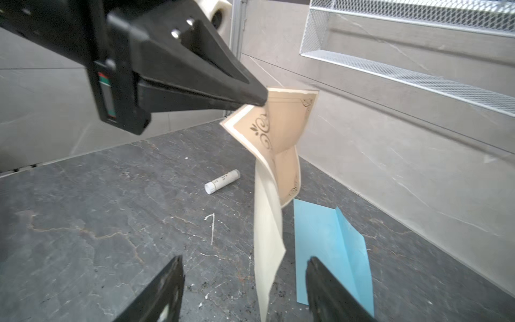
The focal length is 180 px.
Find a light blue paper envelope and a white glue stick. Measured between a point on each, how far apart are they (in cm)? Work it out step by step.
Light blue paper envelope: at (328, 238), depth ≈ 39.5 cm
White glue stick: at (229, 177), depth ≈ 46.3 cm
Gap in the image plane ≈ 25.3 cm
Depth gap = 46.3 − 39.5 = 6.8 cm
Total distance = √(gap in the image plane² + depth gap²) = √(25.3² + 6.8²) = 26.2 cm
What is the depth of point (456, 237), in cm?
42.2
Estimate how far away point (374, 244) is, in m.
0.41
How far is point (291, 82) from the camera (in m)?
0.61
